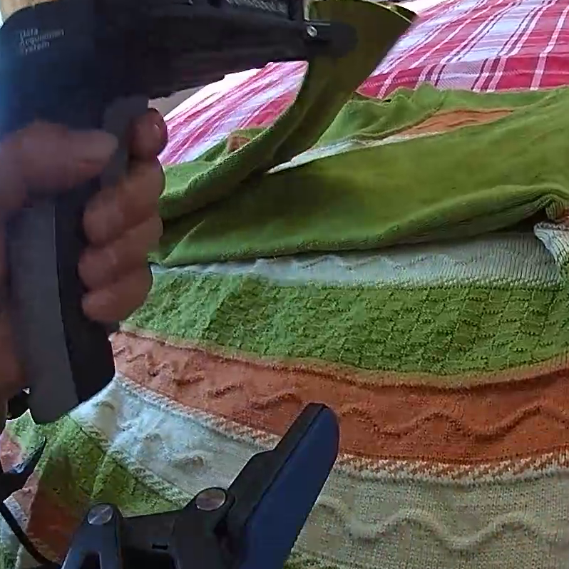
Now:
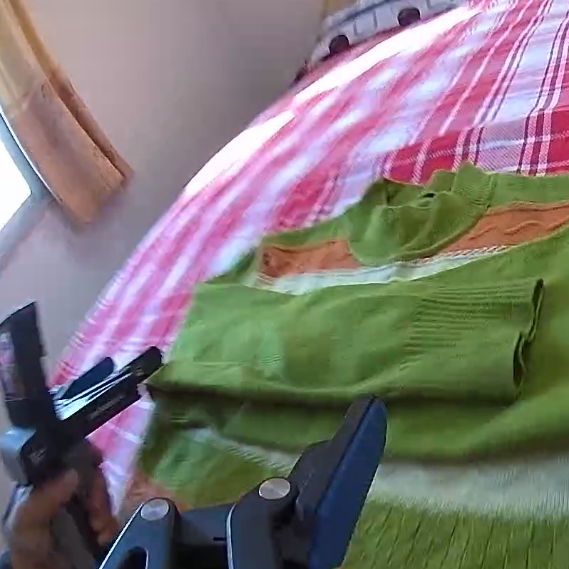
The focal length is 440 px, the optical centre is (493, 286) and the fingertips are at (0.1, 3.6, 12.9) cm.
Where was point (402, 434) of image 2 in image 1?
[325, 232]
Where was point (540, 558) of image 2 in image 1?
[432, 312]
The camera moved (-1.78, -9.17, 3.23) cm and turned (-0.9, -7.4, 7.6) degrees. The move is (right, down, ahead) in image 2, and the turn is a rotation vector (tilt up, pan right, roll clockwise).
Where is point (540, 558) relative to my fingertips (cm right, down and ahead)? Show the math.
In image 1: (432, 312)
Lens distortion: too large to triangulate
Depth by eye: about 14.0 cm
Right of the camera: about 1.7 cm
Down from the camera: about 10.1 cm
Offset = (right, down, depth) - fingertips = (1.7, 10.1, 14.0) - (0.1, 3.6, 12.9) = (1.6, 6.5, 1.1) cm
Would the fingertips close on that exact spot? no
